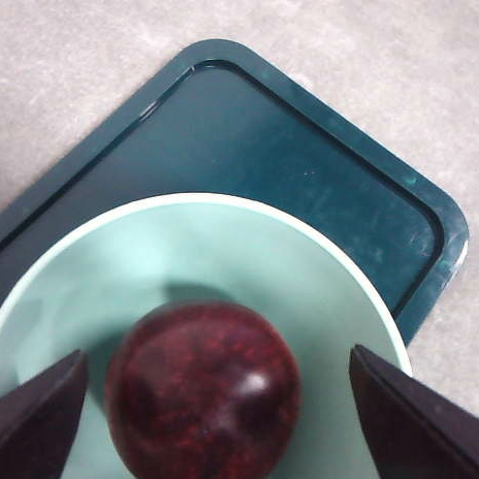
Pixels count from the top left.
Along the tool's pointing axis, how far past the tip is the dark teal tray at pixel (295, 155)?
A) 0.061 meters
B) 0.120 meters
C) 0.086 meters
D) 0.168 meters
B
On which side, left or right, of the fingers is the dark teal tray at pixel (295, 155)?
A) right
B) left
A
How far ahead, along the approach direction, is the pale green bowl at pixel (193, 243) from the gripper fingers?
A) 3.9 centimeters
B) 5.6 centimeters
B
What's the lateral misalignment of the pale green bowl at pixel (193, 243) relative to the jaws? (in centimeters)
1.1 centimeters to the left.
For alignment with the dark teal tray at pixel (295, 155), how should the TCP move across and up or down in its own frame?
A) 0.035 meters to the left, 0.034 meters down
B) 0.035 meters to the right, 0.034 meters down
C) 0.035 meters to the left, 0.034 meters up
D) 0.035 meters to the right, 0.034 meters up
D
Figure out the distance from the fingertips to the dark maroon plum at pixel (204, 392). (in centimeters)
1.3 centimeters.
